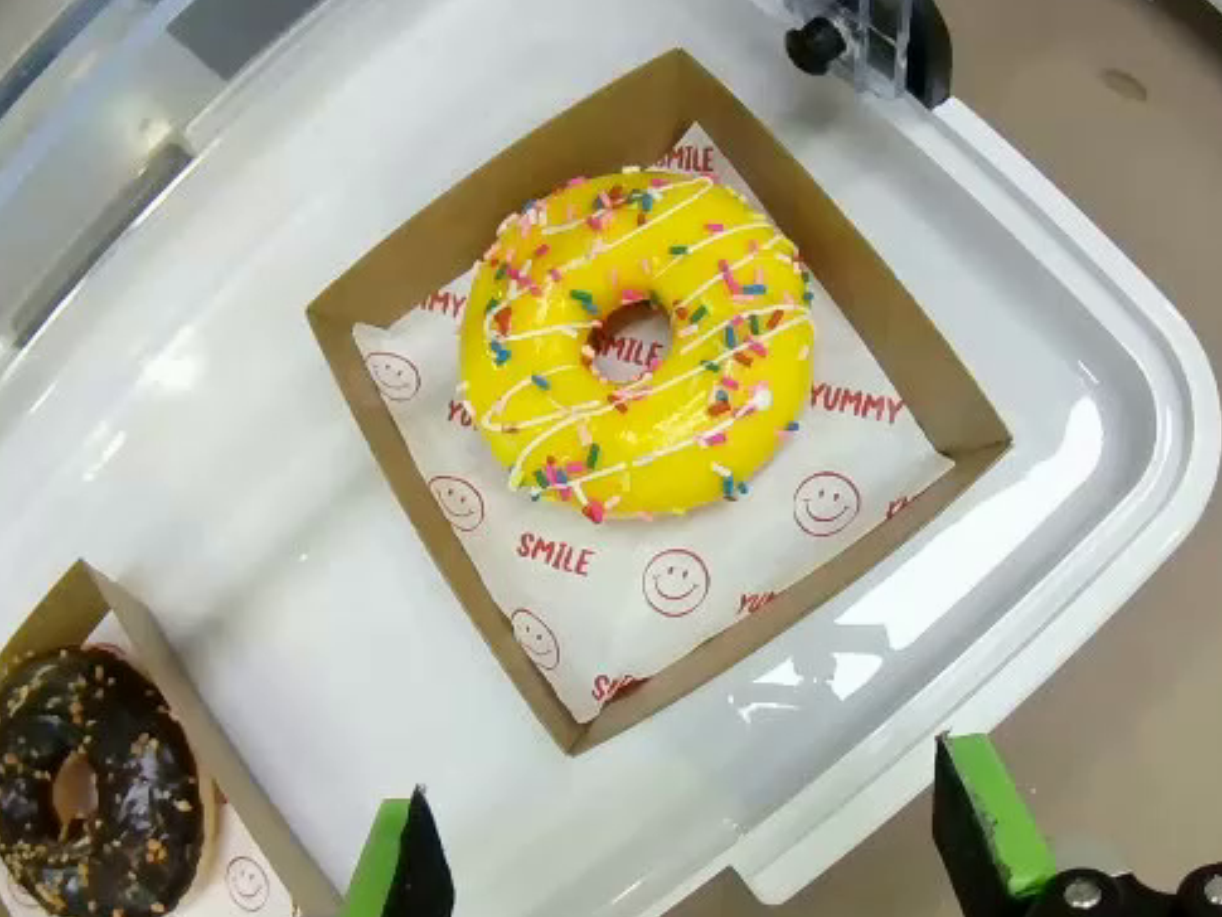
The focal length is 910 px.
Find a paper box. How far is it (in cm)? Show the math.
Pixel: (638, 114)
Edge pixels: (485, 164), (803, 615)
Apparent size = sqrt((803 - 485)^2 + (615 - 164)^2) = 552 px
True size ≈ 14.5 cm
Distance from the camera = focal length * true size / apparent size = 910 * 14.5 / 552 = 23.9 cm
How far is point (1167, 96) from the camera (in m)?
0.243
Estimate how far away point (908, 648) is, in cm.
22.8
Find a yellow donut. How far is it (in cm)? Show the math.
Pixel: (671, 442)
Edge pixels: (462, 345), (810, 345)
Apparent size = 810 - 462 = 348 px
True size ≈ 8.7 cm
Distance from the camera = focal length * true size / apparent size = 910 * 8.7 / 348 = 22.7 cm
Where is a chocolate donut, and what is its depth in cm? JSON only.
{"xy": [107, 860], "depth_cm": 22.3}
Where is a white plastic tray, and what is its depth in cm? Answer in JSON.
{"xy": [167, 442], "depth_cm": 27.1}
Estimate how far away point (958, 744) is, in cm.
12.9
